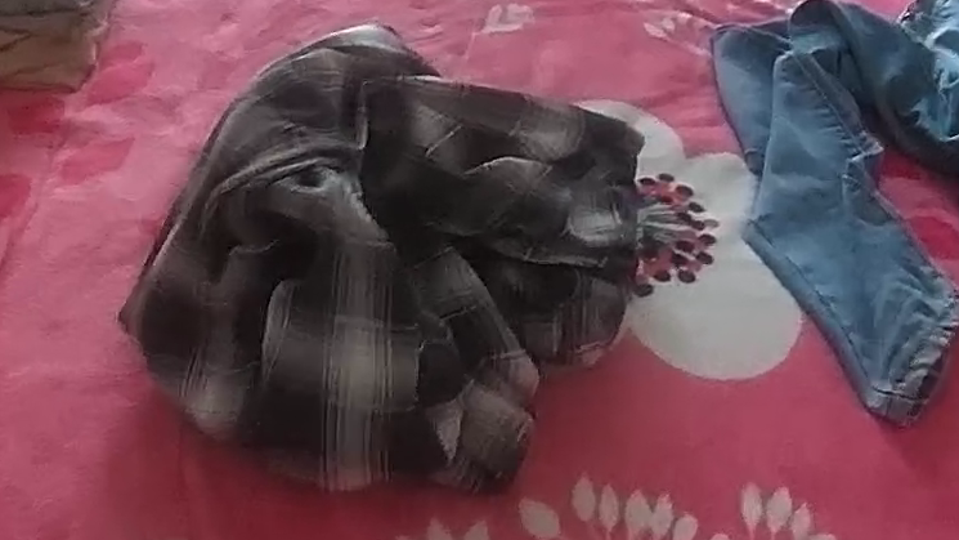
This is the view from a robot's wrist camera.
- How far is the crumpled plaid shirt seen at (381,277) from me, looking through this camera (inches)?
- 14.6 in
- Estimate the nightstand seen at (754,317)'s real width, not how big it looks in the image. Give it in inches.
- no nightstand in this image
